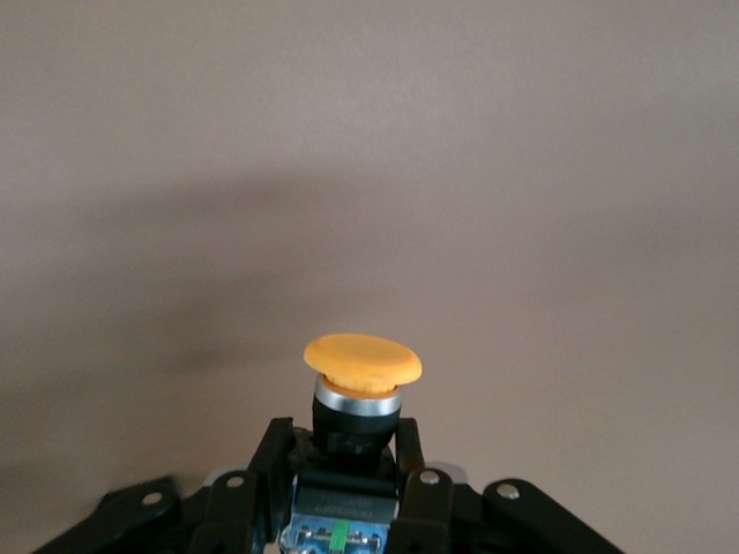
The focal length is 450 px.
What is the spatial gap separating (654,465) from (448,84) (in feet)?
1.549

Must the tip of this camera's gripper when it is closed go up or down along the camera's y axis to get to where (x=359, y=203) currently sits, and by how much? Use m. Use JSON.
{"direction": "up", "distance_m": 0.124}

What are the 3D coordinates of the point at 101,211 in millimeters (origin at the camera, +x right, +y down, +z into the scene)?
(-222, -55, 363)

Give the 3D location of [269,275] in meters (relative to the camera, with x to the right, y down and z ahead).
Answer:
(-0.090, -0.003, 0.393)

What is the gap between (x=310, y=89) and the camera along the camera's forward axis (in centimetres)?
35.3

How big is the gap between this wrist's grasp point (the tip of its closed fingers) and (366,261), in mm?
246

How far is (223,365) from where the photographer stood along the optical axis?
0.412 meters

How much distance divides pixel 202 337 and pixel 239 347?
0.111 ft

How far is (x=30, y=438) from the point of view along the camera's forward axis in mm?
412

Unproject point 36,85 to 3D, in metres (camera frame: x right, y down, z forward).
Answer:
(-0.252, -0.145, 0.333)

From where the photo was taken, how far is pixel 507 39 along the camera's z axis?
358 millimetres

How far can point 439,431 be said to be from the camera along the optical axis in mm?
457

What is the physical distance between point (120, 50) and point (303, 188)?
0.168 metres

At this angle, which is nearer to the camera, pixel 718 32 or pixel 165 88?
pixel 165 88

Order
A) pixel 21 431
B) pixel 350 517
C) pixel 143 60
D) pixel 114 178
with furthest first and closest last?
1. pixel 21 431
2. pixel 114 178
3. pixel 143 60
4. pixel 350 517

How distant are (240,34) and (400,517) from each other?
1.166 feet

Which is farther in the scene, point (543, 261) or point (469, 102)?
point (543, 261)

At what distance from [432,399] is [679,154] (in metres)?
0.323

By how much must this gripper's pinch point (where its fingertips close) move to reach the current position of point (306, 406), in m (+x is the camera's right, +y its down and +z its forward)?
(-0.053, 0.065, 0.270)

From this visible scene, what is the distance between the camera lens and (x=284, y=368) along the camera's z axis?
16.52 inches

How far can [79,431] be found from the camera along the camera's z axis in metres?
0.416

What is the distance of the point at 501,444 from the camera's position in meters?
0.471

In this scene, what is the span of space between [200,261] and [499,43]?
306 millimetres

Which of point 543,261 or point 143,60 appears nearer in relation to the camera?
point 143,60

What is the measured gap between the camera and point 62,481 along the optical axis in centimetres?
42.9

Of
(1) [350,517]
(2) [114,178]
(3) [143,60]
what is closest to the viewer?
(1) [350,517]

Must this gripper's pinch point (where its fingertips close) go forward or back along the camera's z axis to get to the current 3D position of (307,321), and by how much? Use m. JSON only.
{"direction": "forward", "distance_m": 0.245}
